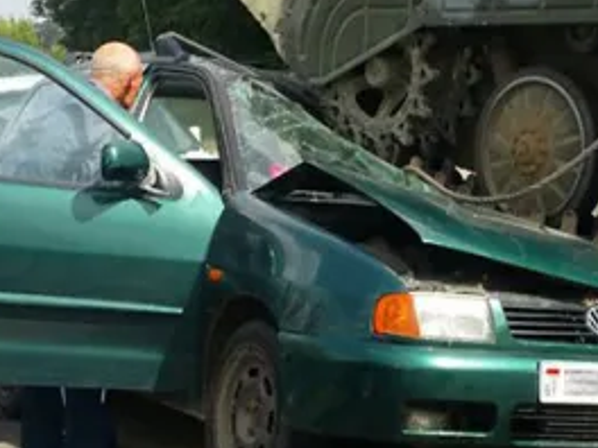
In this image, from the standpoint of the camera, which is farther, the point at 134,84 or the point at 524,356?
the point at 134,84

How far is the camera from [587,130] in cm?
967

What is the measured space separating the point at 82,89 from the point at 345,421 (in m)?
1.79

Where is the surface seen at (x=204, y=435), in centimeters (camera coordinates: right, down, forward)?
(-38, 86, 778)

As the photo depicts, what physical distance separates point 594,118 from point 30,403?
364 cm

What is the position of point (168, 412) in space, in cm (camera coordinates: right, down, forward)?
(-58, 86, 873)

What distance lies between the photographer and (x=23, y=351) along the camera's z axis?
6869 millimetres

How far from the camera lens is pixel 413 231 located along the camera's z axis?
6976mm

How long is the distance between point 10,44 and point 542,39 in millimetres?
3719

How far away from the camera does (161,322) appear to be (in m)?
6.98

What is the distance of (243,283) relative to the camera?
6755 mm

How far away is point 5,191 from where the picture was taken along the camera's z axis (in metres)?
6.96

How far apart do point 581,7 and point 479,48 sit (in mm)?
1225

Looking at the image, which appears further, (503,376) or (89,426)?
(89,426)

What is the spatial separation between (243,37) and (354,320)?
2804 centimetres

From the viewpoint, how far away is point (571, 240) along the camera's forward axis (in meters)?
7.42

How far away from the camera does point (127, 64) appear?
7931 millimetres

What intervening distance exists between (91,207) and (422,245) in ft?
3.98

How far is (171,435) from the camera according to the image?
26.9 feet

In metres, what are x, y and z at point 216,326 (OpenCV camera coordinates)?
(-0.30, 0.38, 7.03)
